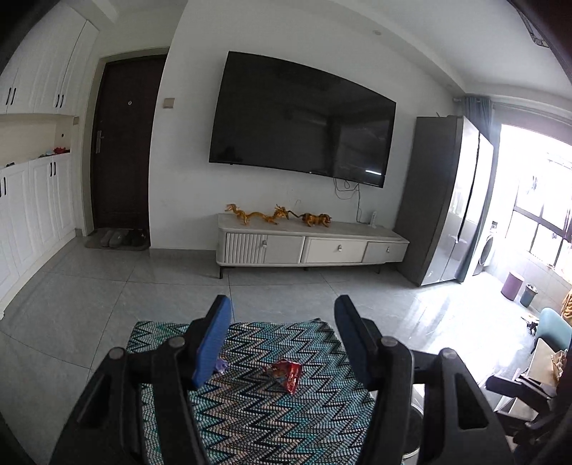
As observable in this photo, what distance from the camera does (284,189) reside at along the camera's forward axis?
174.0cm

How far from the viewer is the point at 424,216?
1.842 metres

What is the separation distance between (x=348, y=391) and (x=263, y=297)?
1100 mm

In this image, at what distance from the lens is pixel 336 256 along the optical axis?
5.911ft

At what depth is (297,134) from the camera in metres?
1.539

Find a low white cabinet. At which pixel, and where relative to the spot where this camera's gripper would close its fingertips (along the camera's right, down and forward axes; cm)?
[311, 243], offset (22.1, -1.2, 155.2)

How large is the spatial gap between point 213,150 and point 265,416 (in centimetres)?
153.1

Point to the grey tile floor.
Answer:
(89,286)

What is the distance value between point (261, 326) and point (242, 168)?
4.212 ft

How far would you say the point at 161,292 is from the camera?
1.282 metres

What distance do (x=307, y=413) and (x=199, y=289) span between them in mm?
1224

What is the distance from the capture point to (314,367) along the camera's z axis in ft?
1.577

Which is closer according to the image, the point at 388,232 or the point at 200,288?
the point at 200,288

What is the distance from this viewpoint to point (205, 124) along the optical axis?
1.374m

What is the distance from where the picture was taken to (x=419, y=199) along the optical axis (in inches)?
74.55

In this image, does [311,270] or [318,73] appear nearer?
[318,73]

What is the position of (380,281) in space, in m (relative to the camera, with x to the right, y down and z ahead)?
(0.930, 0.387, 1.916)

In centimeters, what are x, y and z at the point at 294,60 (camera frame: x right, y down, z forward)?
(9.5, -144.7, 132.4)
